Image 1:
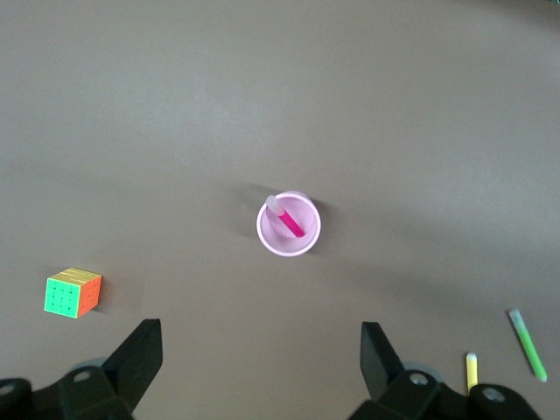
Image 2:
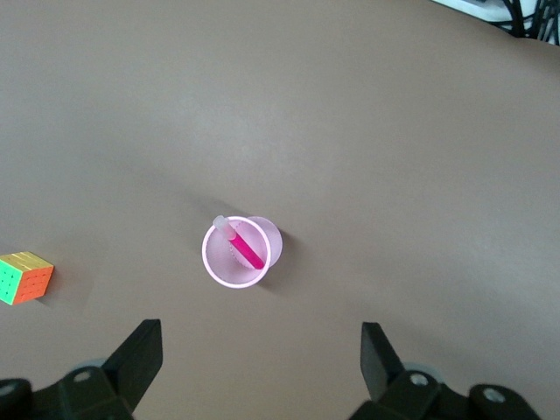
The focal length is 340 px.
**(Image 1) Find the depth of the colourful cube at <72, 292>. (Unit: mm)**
556mm

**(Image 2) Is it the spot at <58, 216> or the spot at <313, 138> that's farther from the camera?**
The spot at <58, 216>

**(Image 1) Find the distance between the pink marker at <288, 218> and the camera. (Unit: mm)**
501mm

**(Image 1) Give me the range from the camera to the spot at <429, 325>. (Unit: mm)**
579mm

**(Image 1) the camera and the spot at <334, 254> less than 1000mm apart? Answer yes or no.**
Yes

